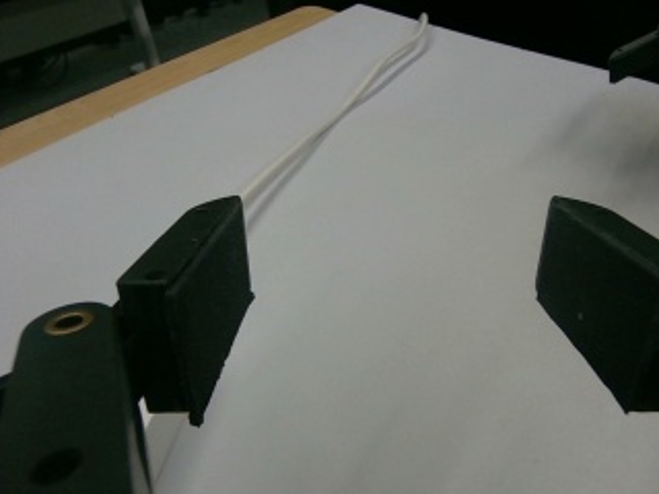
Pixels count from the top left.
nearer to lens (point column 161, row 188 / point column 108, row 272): point column 108, row 272
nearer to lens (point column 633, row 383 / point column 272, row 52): point column 633, row 383
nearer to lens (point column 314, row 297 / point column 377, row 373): point column 377, row 373
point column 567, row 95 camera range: 17.8in
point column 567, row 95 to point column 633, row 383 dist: 18.2in
